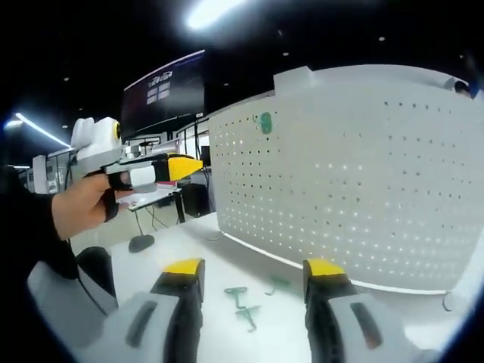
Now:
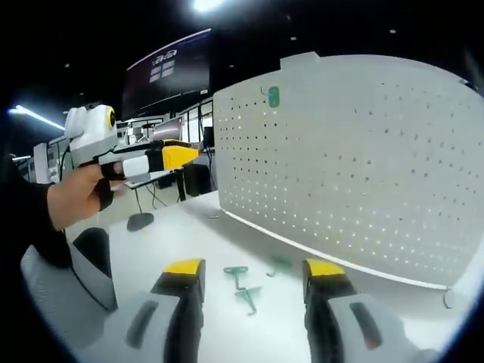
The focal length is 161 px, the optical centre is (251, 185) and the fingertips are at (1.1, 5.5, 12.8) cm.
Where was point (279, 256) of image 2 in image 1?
[277, 276]
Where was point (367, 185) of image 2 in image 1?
[358, 205]
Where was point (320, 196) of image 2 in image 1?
[313, 217]
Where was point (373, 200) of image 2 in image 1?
[365, 218]
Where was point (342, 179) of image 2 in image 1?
[334, 201]
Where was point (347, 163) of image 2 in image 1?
[338, 186]
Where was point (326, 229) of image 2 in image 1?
[321, 248]
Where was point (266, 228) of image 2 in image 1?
[265, 249]
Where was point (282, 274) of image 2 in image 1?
[281, 293]
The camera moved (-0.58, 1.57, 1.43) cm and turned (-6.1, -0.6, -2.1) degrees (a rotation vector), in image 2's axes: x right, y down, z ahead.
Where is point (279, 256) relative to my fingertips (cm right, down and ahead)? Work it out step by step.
Match in image 1: (277, 276)
Lens distortion: too large to triangulate
Depth ≈ 30.4 cm
Right of the camera ≈ 5.6 cm
Down from the camera ≈ 14.7 cm
Offset = (right, down, depth) - fingertips = (5.6, 14.7, 30.4) - (1.1, 5.5, 12.8) = (4.5, 9.2, 17.6) cm
Would closing now pinch that exact spot? no
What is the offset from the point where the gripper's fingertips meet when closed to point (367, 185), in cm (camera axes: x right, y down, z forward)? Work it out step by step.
Match in image 1: (358, 205)
Lens distortion: too large to triangulate
Depth ≈ 20.4 cm
Right of the camera ≈ 18.0 cm
Down from the camera ≈ 0.0 cm
Offset = (right, down, depth) - fingertips = (18.0, 0.0, 20.4) - (1.1, 5.5, 12.8) = (16.9, -5.5, 7.6) cm
Would closing now pinch that exact spot? no
